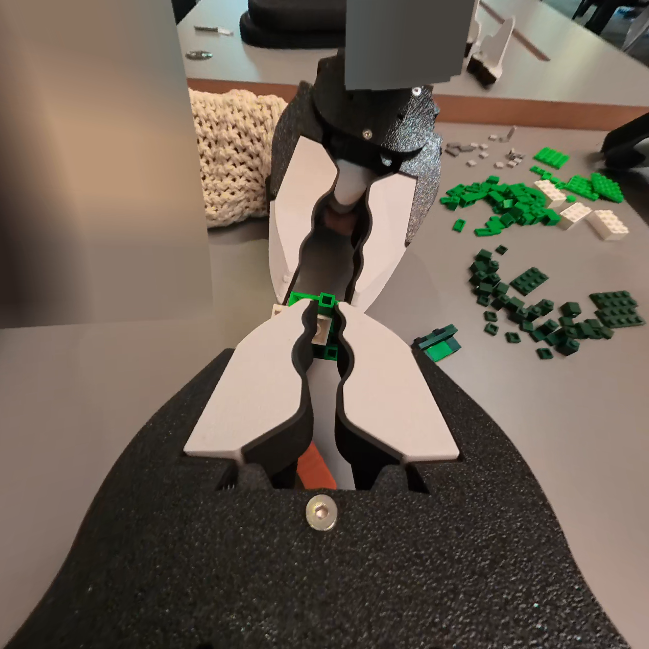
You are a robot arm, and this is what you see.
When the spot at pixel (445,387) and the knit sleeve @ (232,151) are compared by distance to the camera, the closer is the spot at pixel (445,387).
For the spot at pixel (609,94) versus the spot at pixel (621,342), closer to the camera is the spot at pixel (621,342).
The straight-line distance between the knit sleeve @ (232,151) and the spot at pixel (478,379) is 0.247m.
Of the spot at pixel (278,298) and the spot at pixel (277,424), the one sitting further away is the spot at pixel (278,298).
